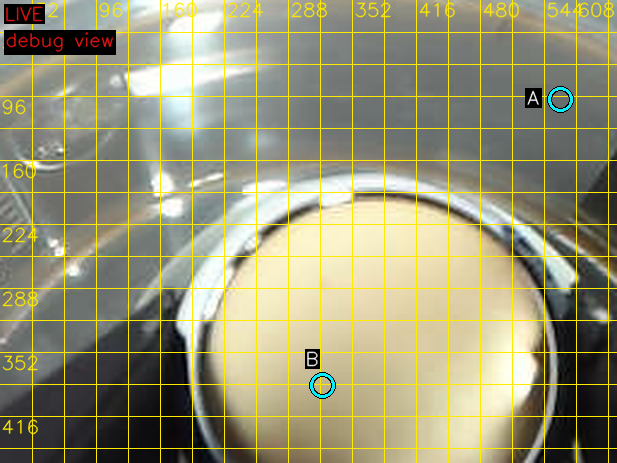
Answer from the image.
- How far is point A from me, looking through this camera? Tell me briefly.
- It's 23.0 centimetres away.
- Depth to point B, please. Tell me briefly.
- Around 11.5 centimetres.
